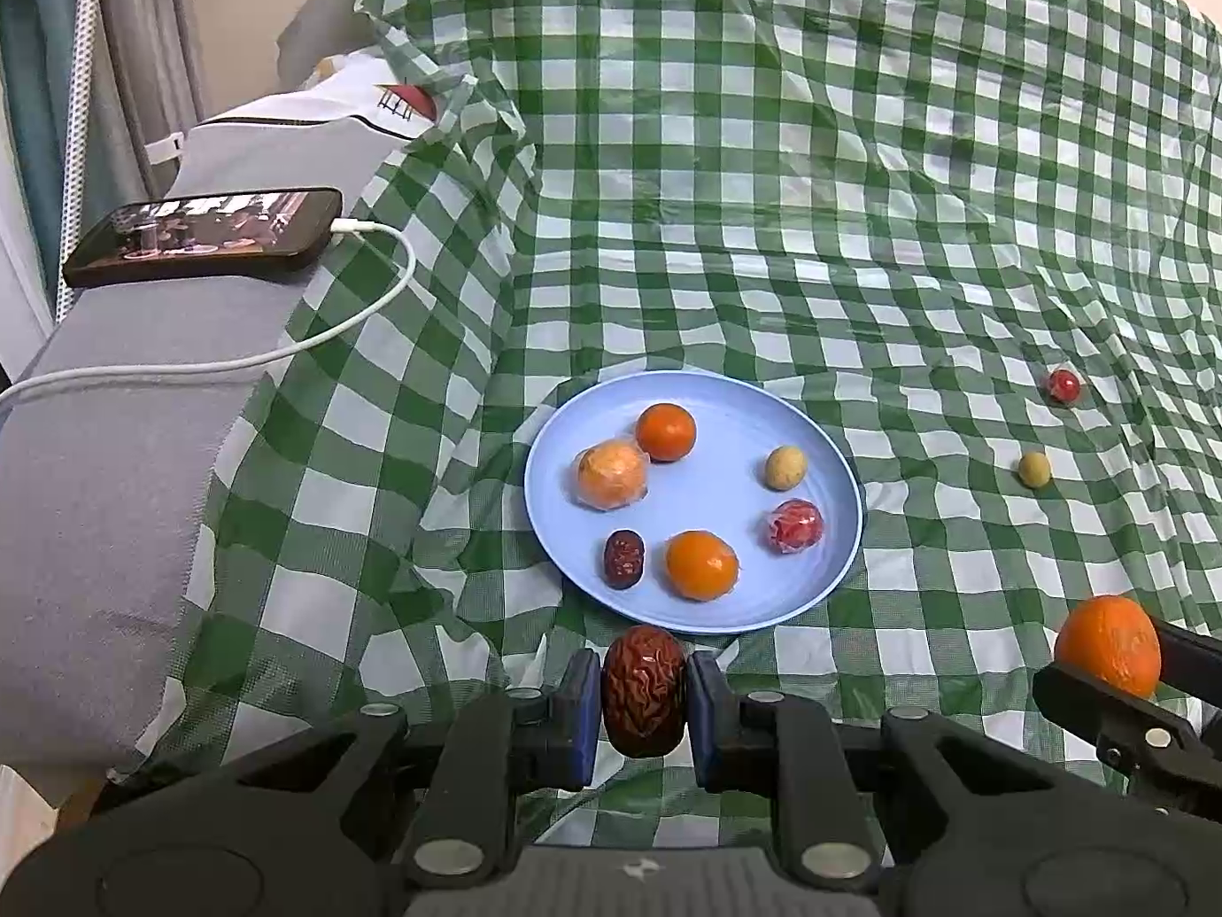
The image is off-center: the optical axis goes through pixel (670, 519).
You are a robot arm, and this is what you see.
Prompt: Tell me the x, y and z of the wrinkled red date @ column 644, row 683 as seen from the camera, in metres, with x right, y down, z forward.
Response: 0.000, 0.037, 0.132

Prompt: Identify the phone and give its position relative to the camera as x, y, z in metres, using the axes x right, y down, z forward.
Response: -0.193, -0.140, 0.277

